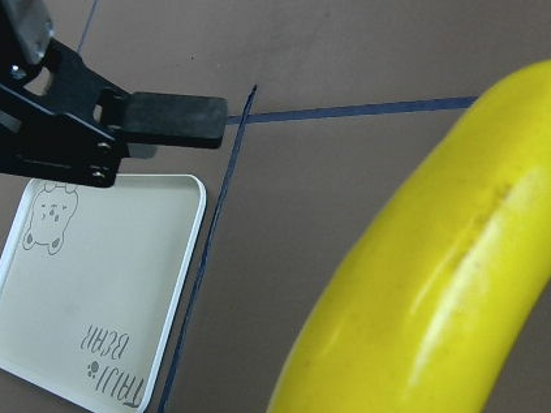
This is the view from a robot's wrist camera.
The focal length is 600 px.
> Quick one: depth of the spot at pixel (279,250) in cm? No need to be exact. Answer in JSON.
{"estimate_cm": 55}
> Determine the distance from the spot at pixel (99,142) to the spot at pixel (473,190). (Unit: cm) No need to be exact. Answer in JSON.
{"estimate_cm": 21}
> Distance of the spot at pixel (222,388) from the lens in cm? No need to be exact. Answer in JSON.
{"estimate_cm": 54}
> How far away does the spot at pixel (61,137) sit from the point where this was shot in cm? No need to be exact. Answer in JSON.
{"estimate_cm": 29}
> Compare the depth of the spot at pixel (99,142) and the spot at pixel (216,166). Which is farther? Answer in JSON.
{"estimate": "spot at pixel (216,166)"}
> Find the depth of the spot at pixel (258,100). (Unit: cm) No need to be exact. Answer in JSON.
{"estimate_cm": 64}
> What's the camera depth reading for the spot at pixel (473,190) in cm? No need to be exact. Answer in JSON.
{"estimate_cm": 13}
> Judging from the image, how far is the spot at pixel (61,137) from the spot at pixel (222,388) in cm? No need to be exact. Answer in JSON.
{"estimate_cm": 32}
